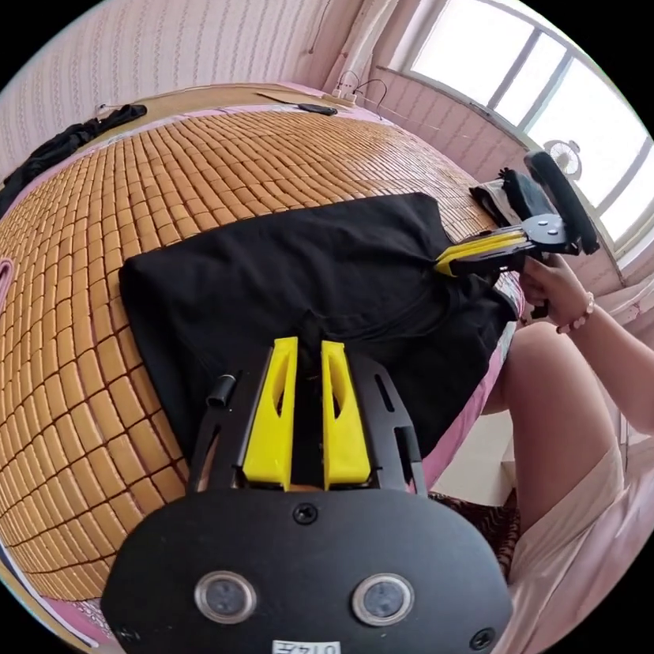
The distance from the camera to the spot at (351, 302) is 22.6 cm.
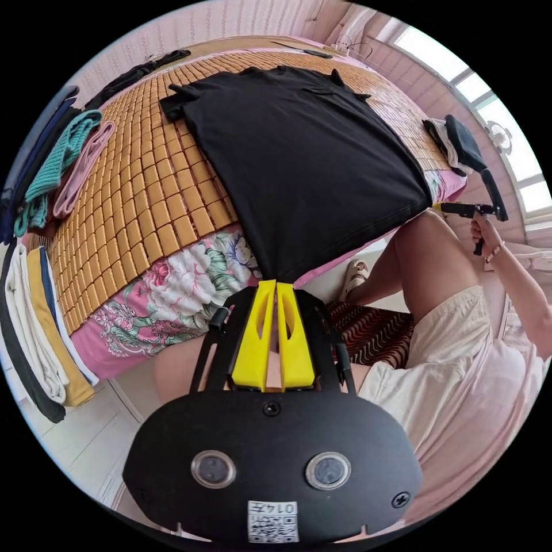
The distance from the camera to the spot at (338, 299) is 77.8 cm.
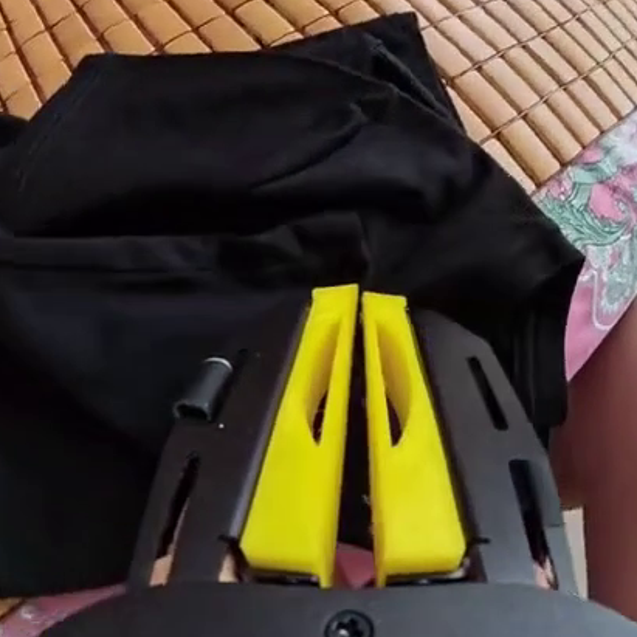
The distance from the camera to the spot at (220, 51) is 22.3 cm.
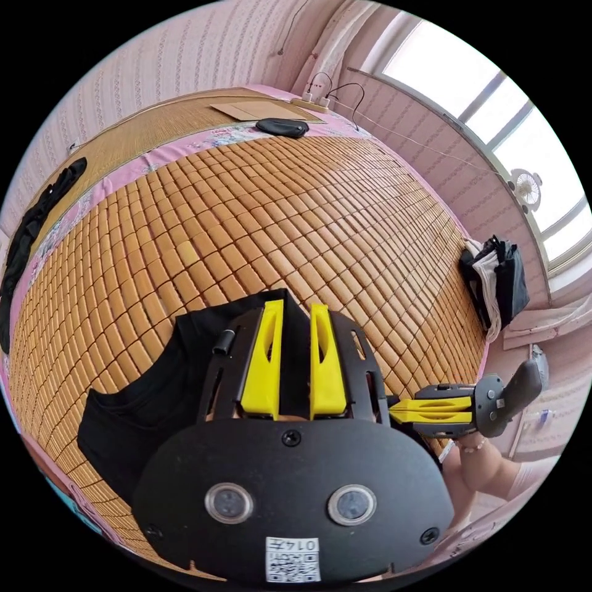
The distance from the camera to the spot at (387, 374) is 22.3 cm.
